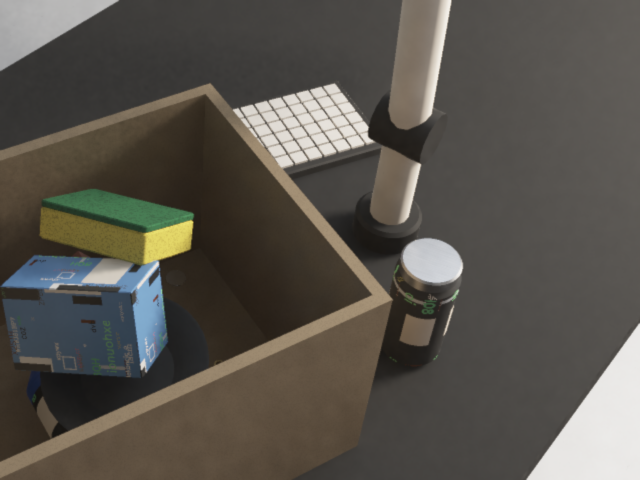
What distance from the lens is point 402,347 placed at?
1.097 m

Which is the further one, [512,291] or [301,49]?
[301,49]

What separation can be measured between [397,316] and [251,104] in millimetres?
397

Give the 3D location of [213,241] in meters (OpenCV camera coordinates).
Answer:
(-0.111, 0.002, 1.155)

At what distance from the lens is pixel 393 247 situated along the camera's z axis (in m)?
1.210

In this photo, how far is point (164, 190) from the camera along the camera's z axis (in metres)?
1.099

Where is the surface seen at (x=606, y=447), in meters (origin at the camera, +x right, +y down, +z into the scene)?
(0.567, 0.411, 2.188)

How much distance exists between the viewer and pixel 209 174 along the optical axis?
3.607ft

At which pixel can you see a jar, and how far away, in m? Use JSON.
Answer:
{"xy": [421, 301], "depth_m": 1.041}

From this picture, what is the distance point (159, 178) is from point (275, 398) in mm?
293

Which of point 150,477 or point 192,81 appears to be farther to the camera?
point 192,81

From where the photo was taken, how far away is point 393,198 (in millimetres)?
1175

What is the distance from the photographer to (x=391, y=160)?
1.139 m

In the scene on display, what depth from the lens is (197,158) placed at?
109.4cm

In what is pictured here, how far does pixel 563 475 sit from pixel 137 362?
56.51 inches

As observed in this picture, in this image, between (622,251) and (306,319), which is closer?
(306,319)

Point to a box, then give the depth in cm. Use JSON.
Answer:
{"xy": [85, 316], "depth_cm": 88.1}

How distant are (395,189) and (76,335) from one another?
411 mm

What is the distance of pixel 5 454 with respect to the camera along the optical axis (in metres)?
1.004
